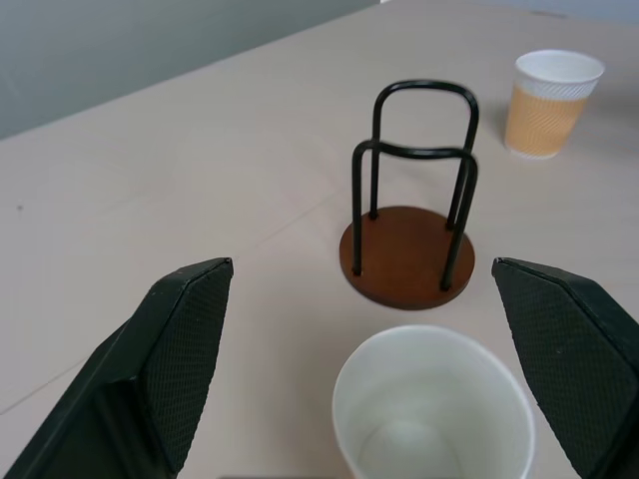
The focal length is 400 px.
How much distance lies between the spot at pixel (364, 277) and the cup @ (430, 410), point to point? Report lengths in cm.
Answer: 11.3 cm or so.
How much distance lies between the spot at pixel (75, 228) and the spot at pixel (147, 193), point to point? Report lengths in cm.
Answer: 7.6 cm or so.
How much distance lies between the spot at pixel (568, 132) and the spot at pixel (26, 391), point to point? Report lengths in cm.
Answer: 49.9 cm or so.
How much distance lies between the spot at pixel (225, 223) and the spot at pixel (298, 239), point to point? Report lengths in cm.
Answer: 7.4 cm or so.
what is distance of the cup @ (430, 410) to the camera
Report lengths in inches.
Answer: Approximately 8.1 in.
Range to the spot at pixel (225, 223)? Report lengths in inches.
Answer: It's 14.4 in away.
